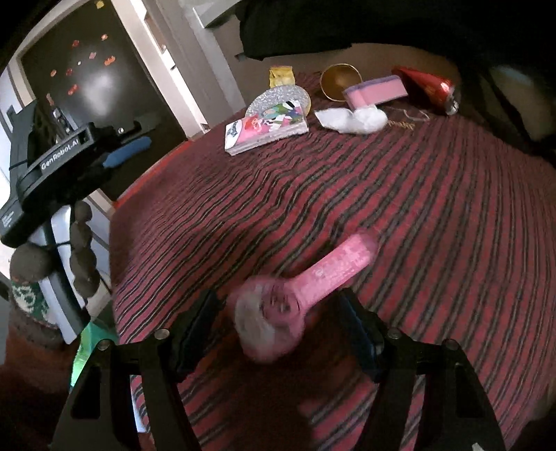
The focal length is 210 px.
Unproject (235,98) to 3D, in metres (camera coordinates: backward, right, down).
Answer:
(-0.659, -0.149, -0.502)

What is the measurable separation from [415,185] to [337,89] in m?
0.239

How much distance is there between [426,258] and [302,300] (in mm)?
87

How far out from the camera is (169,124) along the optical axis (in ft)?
5.548

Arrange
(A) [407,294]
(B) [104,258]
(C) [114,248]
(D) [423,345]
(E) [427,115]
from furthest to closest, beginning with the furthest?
(B) [104,258], (C) [114,248], (E) [427,115], (A) [407,294], (D) [423,345]

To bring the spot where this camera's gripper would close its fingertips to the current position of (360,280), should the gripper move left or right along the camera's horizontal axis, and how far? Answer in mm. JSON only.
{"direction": "right", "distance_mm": 51}

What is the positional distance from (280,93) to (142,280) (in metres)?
0.326

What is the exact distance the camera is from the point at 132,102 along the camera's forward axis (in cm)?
134.1

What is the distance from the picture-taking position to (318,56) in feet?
1.082

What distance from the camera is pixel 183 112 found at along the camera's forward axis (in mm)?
1682

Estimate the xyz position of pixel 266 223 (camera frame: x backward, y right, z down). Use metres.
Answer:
(-0.177, -0.008, -0.009)

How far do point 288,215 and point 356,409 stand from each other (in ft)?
0.485

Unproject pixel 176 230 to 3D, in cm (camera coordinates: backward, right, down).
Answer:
(-21.6, -10.9, -0.5)

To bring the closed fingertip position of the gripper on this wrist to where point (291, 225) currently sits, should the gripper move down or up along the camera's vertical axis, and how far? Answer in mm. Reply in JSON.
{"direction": "up", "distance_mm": 44}

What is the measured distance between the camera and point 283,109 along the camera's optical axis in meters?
0.240

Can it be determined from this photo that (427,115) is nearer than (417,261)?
No

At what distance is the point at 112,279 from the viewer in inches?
8.28

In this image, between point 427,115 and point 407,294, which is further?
point 427,115

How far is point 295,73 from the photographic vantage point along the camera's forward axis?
1.358ft

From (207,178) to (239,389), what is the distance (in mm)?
236

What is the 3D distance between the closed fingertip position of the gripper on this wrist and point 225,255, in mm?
63

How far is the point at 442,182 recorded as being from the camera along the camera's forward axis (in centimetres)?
14.1

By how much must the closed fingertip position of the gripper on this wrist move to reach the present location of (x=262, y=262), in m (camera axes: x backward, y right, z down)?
(-0.026, -0.011, -0.016)

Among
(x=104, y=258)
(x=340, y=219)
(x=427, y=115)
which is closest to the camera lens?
(x=340, y=219)

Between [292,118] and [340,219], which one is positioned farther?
[292,118]

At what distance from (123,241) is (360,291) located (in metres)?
0.299

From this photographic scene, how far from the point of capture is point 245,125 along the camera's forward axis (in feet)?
0.831
